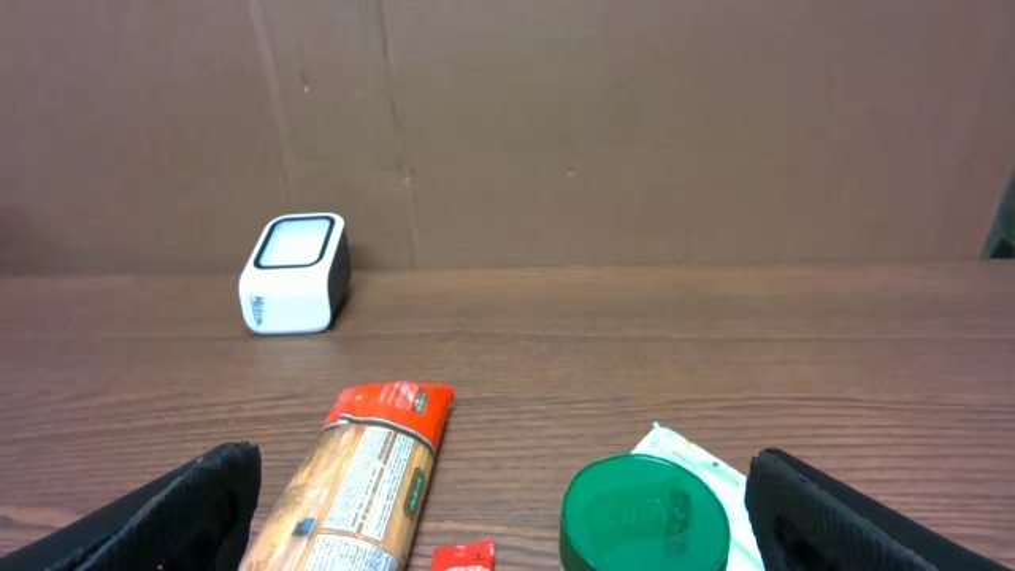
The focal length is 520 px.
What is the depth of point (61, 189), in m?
0.674
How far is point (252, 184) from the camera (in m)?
0.637
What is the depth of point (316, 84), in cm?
57.6
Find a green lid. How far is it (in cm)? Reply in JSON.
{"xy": [643, 514], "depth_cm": 19.7}
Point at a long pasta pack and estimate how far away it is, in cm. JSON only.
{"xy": [340, 528], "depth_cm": 26.0}
